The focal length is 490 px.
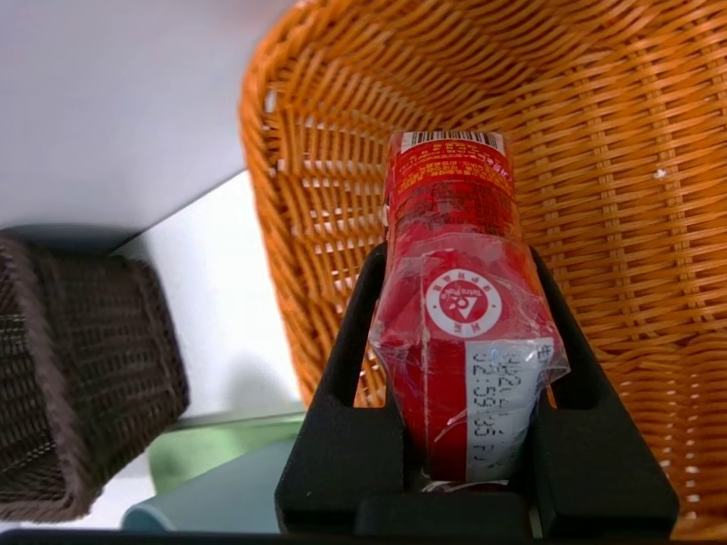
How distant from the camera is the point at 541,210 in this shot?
0.204 metres

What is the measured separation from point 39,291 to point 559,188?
1.041 ft

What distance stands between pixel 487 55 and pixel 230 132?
152 millimetres

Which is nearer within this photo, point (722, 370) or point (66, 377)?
point (722, 370)

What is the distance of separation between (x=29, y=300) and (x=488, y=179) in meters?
0.320

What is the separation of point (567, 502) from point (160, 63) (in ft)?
0.699

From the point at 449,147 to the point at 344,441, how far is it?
0.071 metres

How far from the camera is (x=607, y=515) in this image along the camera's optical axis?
0.207 feet

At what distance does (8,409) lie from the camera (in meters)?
0.524

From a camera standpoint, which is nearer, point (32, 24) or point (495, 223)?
point (495, 223)

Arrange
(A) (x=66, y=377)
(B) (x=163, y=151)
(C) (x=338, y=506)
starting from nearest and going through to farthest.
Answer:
1. (C) (x=338, y=506)
2. (B) (x=163, y=151)
3. (A) (x=66, y=377)

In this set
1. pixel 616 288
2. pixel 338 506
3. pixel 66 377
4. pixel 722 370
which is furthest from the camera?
pixel 66 377

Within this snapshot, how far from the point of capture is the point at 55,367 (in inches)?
12.57

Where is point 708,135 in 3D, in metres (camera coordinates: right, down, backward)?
(0.125, -0.050, -0.168)

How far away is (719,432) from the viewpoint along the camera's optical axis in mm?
135

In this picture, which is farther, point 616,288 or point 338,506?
point 616,288

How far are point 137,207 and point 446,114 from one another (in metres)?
0.250

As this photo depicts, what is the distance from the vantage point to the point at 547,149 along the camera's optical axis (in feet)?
0.661

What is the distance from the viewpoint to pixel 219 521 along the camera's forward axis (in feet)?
0.801

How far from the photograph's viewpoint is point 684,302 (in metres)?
0.175

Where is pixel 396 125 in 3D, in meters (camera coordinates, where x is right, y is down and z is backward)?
(0.016, -0.068, -0.228)

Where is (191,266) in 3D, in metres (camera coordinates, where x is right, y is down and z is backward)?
(-0.132, -0.005, -0.394)

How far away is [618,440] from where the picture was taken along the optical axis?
0.240 feet
